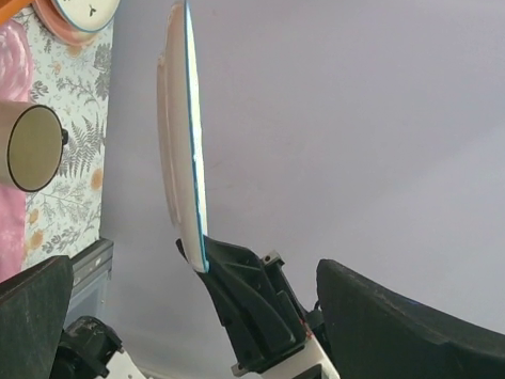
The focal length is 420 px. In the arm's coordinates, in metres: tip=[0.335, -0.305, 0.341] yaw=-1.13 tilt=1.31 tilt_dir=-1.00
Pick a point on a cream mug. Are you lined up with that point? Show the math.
Cream mug: pixel (4, 142)
Going straight down, the gripper lands: left of the picture
Error right in the picture ≈ 0.170 m
Error up in the picture ≈ -0.094 m
Picture right, in the arm's axes = (cos(yaw), sin(yaw)) = (cos(-1.13), sin(-1.13)) = (0.427, -0.904)
Picture up, in the arm's axes = (-sin(yaw), cos(yaw)) = (0.904, 0.427)
Move = error right × picture right + error up × picture up = 0.170 × (0.427, -0.904) + (-0.094) × (0.904, 0.427) = (-0.012, -0.194) m
New position = tip + move = (0.335, -0.305) + (-0.012, -0.194) = (0.323, -0.499) m
Distance to move = √((-0.012)² + (-0.194)²) = 0.194 m
Lined up (within 0.02 m)? 0.194 ≥ 0.02, so no
